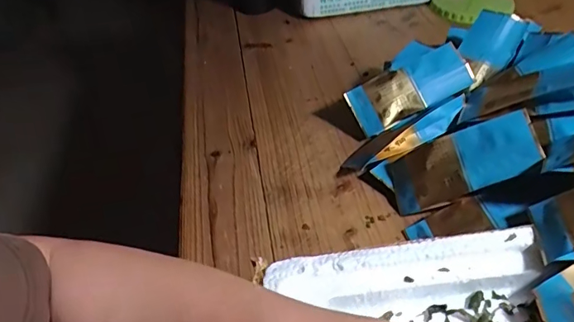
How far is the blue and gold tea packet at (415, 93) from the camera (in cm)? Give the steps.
Edges: (352, 112), (461, 55)
Actual span ≈ 13.6 cm
Apparent span = sqrt((461 - 352)^2 + (112 - 55)^2) = 123 px
Focal length ≈ 470 px
Distance = focal length * actual span / apparent span = 470 * 13.6 / 123 = 52.0 cm
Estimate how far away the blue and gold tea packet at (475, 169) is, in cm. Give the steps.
Edges: (394, 191), (534, 134)
Actual span ≈ 13.5 cm
Apparent span = sqrt((534 - 394)^2 + (191 - 134)^2) = 151 px
Distance = focal length * actual span / apparent span = 470 * 13.5 / 151 = 42.0 cm
